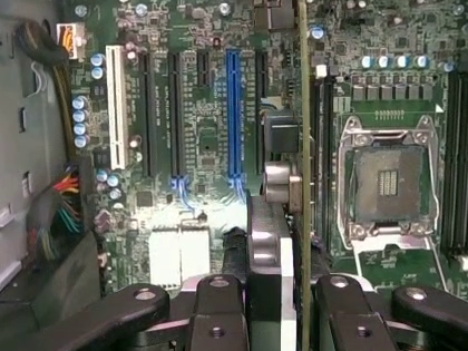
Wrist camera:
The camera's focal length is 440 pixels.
**how wide would u say the CPU socket located at [387, 167] is
Give it in centimetres.**
7.4

**For the log: distance between the green circuit board located at [174, 37] and the CPU socket located at [387, 167] (centimetres)?**
18.3

**Work out how far the CPU socket located at [387, 167] is from the camera's viewpoint. Give it in centimetres.**
32.8

